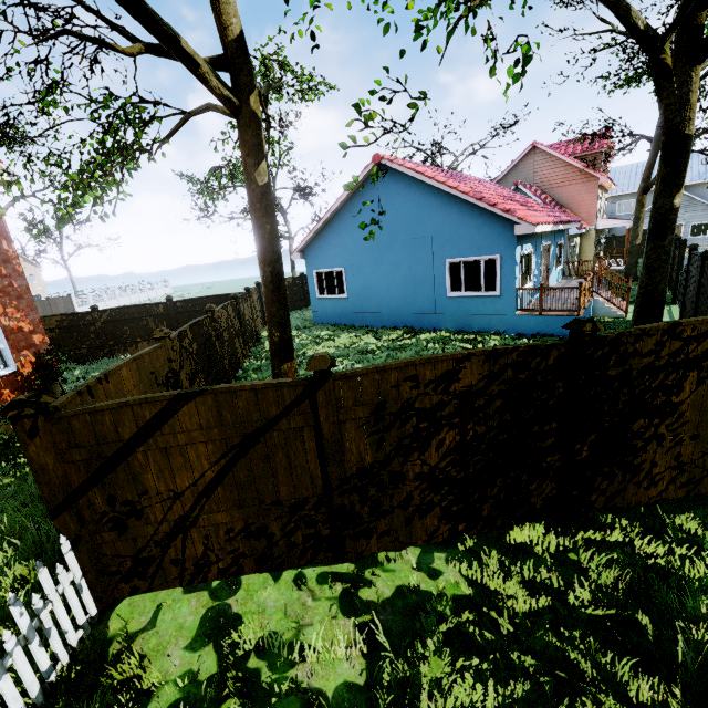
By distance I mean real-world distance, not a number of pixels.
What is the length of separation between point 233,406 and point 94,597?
8.89ft

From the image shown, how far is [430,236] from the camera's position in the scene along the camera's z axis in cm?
1354

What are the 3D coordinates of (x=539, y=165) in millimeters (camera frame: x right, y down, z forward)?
(13429, -13670, 25656)

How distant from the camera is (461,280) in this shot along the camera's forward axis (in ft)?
43.7

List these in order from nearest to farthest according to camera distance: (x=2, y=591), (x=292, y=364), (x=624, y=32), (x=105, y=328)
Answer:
(x=2, y=591) → (x=292, y=364) → (x=105, y=328) → (x=624, y=32)

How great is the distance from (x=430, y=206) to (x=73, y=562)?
44.4ft

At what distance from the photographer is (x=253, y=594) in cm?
398

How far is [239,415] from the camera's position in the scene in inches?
145

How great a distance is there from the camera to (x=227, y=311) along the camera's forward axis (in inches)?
456

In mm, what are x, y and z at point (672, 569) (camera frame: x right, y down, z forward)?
(3288, 2225, 3660)

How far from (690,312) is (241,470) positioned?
13.1 m

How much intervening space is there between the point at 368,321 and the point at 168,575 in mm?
13377

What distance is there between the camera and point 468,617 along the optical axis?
3.66 meters

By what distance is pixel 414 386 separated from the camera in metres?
3.82

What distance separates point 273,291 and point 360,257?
9.86m

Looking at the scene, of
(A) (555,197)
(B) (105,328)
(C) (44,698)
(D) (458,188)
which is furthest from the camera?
(A) (555,197)

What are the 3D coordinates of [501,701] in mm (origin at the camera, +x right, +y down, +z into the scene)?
(1209, 2849, 2898)

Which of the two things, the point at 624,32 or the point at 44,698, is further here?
the point at 624,32

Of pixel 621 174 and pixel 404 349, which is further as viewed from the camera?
pixel 621 174

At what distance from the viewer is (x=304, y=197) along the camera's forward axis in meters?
30.3

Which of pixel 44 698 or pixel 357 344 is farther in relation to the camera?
pixel 357 344

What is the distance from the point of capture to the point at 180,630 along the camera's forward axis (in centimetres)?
367

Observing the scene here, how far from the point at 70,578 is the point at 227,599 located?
5.20 feet
